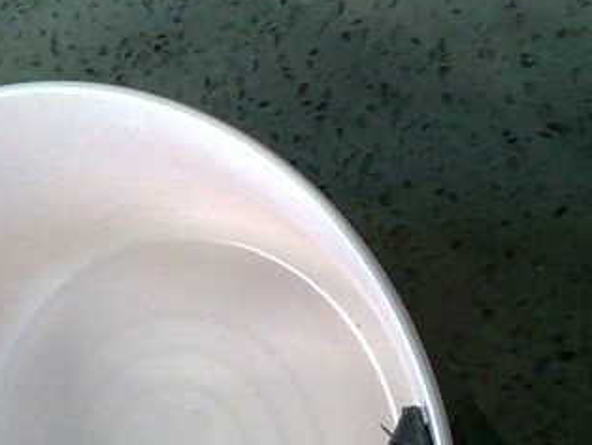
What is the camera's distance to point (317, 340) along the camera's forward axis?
0.435ft

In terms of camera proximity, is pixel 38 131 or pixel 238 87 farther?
pixel 238 87

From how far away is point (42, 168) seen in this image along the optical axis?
12.8 centimetres

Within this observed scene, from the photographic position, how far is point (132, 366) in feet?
0.469

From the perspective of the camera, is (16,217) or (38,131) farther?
(16,217)

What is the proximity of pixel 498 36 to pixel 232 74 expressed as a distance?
53mm

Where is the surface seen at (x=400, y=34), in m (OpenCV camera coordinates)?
(0.020, -0.035, 0.140)

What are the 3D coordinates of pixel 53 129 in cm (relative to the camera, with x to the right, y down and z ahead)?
(-3.5, -1.4, 11.6)

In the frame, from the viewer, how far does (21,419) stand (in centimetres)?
15.1

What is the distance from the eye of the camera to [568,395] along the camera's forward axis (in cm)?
11.9

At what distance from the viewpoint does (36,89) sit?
103mm

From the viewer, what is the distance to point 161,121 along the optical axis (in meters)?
0.106

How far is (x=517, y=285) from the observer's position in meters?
0.125

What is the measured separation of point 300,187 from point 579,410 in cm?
6.4

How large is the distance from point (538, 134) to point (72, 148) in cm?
7.7

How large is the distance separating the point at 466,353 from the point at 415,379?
0.046 meters

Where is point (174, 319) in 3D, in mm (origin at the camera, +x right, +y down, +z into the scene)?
(-22, 18, 141)

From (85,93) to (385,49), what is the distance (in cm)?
6.0

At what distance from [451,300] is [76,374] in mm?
73

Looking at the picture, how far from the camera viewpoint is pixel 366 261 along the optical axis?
0.084 meters
